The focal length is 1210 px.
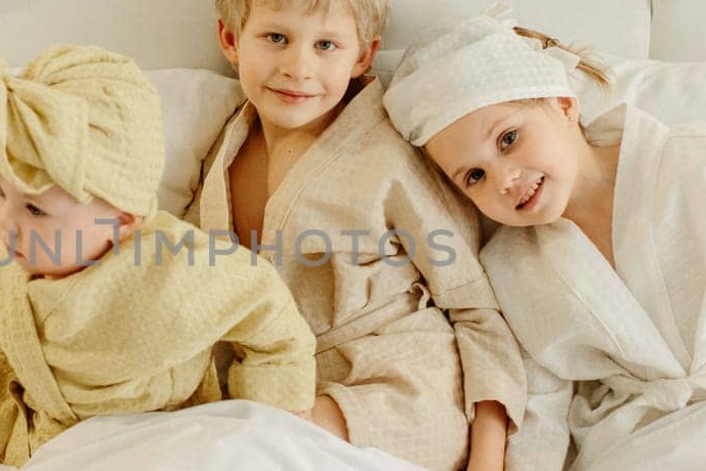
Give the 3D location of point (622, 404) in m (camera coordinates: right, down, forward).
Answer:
(0.29, 0.19, 1.36)

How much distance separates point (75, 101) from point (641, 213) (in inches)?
25.9

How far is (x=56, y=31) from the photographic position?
4.88 ft

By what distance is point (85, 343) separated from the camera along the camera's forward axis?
1.15 m

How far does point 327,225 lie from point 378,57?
24 centimetres

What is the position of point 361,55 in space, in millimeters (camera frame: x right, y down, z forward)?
(8, -207, 1402)

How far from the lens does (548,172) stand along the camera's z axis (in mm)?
1305

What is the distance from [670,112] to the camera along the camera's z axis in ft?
4.78

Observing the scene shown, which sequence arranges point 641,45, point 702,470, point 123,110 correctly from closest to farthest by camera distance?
1. point 123,110
2. point 702,470
3. point 641,45

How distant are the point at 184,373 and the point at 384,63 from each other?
0.49 meters

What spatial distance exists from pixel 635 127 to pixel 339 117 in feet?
1.07

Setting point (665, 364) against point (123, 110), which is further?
point (665, 364)

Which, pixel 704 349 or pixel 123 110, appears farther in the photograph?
pixel 704 349

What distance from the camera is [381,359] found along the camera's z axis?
134 centimetres

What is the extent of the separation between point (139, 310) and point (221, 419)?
0.14m

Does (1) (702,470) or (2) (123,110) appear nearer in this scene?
(2) (123,110)

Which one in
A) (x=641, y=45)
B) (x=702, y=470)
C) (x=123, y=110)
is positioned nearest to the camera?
(x=123, y=110)

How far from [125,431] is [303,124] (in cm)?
42

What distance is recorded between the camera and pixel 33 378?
1.19m

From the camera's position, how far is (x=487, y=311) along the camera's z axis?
137 centimetres

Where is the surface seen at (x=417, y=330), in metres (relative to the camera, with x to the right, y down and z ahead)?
(0.07, 0.11, 1.36)

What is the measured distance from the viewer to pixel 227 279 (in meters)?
1.15

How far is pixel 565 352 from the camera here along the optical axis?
1.36 metres
